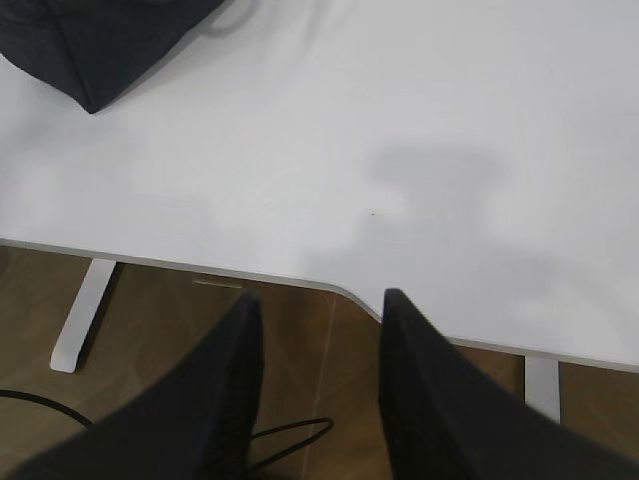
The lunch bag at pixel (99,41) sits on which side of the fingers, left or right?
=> Relative to my fingers, the lunch bag at pixel (99,41) is on my left.
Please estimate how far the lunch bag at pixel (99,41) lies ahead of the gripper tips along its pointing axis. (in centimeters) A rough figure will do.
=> The axial distance from the jaws to the lunch bag at pixel (99,41) is 33 centimeters.
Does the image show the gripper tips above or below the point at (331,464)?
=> The gripper tips appear above the point at (331,464) in the image.
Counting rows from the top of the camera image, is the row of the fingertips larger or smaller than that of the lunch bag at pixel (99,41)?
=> The row number is larger for the fingertips.
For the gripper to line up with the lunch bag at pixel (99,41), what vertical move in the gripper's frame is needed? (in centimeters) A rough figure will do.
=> In the tool frame, the up-or-down offset from the tool line to the lunch bag at pixel (99,41) is 4 centimeters up.
